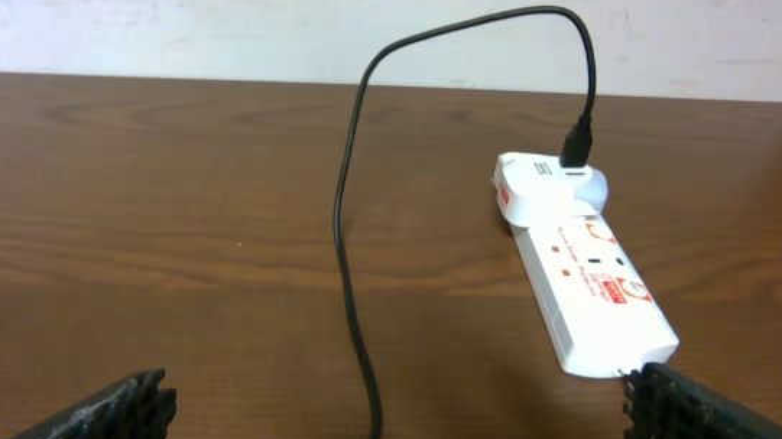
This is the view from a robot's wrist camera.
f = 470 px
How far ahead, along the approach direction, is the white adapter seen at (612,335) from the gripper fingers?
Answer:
roughly 0.137 m
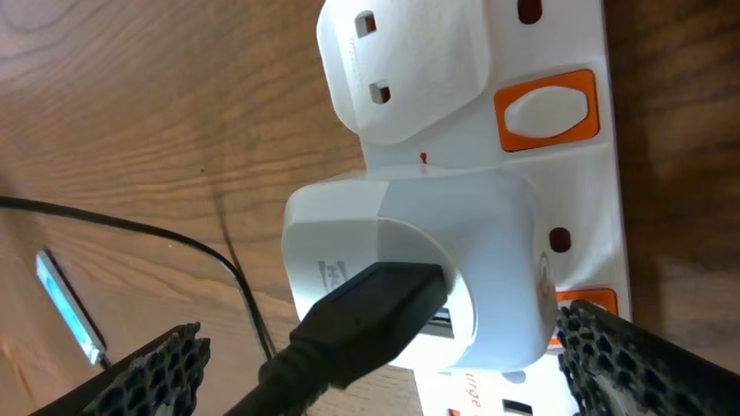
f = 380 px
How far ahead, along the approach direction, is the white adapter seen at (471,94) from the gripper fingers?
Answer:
roughly 0.023 m
